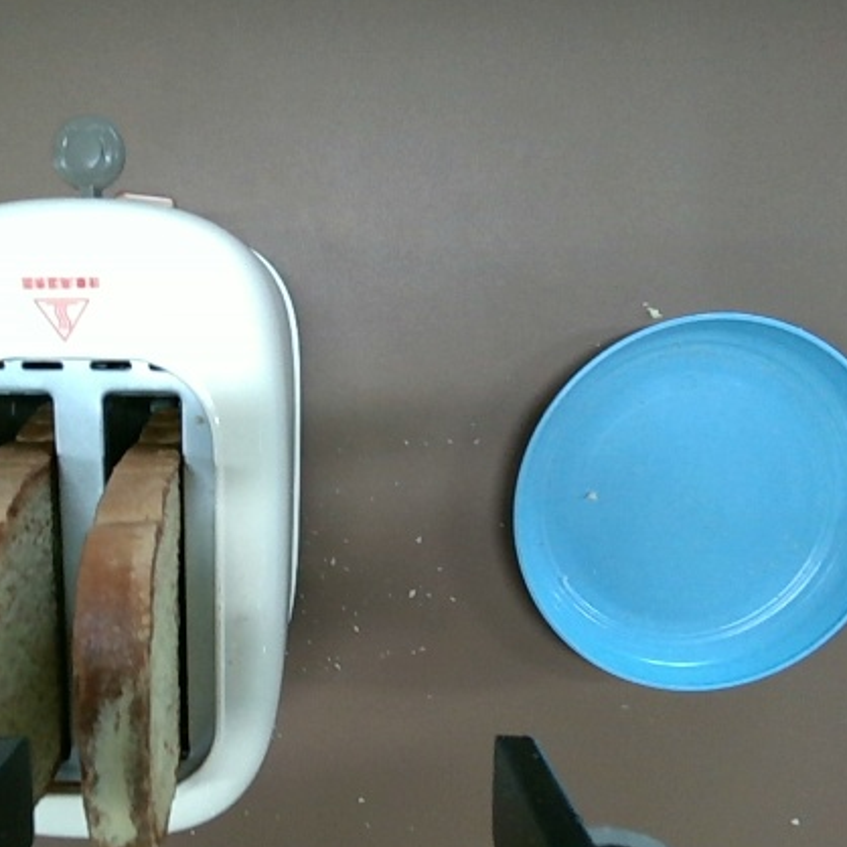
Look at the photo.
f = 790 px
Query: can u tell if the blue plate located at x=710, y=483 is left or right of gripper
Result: Right
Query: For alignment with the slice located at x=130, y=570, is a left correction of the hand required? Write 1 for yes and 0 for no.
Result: 1
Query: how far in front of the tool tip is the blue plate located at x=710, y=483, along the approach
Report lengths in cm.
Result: About 25.5 centimetres
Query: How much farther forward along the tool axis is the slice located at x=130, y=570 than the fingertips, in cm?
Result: About 3.2 centimetres
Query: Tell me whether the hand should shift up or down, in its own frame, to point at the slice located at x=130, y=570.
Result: Up
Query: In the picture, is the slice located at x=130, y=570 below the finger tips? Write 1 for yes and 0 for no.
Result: 0
